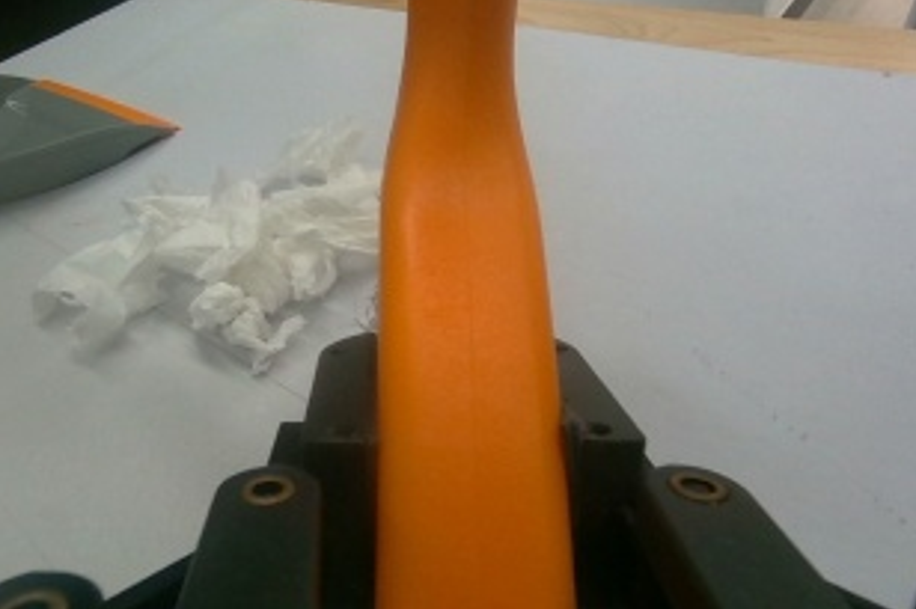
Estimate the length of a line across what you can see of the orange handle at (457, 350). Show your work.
Real span ≈ 2.1 cm
Edges: (382, 353), (552, 348)
Span in the image = √((552 − 382)² + (353 − 348)²) = 170 px
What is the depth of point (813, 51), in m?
0.364
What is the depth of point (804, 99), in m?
0.305
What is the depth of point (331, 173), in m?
0.301
